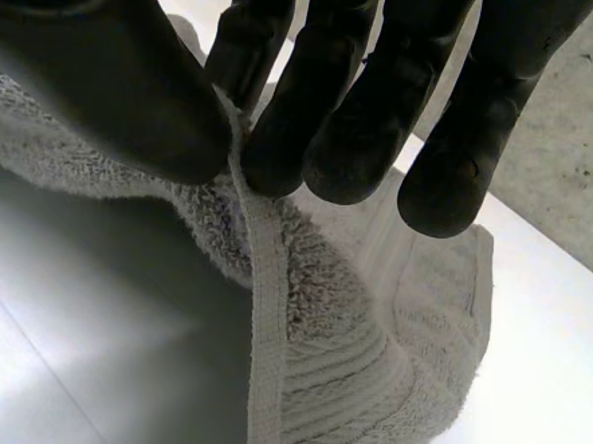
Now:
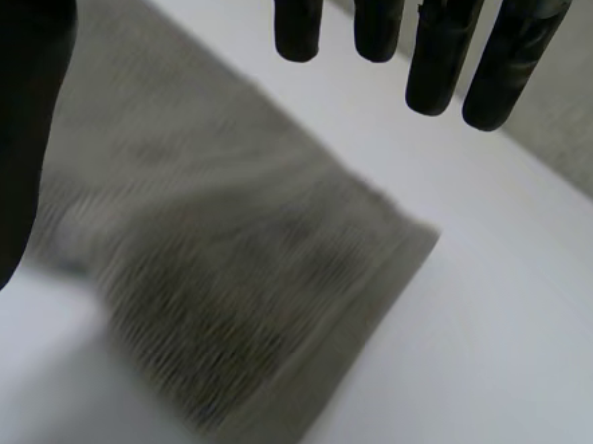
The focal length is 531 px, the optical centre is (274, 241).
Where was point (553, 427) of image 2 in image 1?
out of view
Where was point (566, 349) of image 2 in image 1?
out of view
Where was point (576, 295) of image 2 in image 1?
out of view
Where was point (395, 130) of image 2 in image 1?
[544, 315]
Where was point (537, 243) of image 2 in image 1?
out of view
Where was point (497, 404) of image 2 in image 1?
out of view
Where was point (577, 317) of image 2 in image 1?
out of view
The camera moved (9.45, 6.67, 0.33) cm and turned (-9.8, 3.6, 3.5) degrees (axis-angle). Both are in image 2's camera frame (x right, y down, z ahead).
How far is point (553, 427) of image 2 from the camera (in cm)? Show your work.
Match in image 1: out of view, so can't triangulate
Depth by eye ≈ 27.1 cm
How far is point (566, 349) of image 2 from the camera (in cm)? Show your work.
Match in image 1: out of view, so can't triangulate
Depth by eye ≈ 33.0 cm
